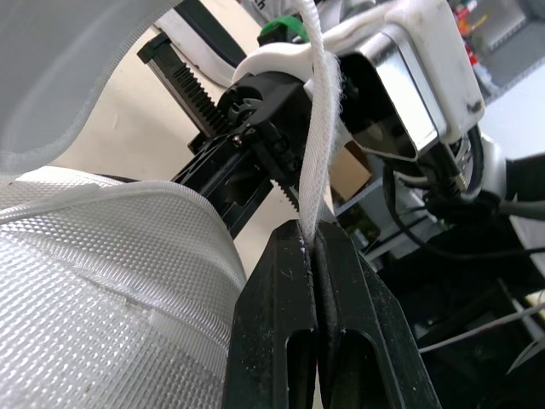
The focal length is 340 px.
Q: Tell me the distance from the camera to the surface at x=430, y=132.
A: about 3.9 in
Q: what is distance of the surface at x=16, y=197 to the camera
A: about 3.6 in
Q: distance from camera to the surface at x=259, y=304?
A: about 2.4 in
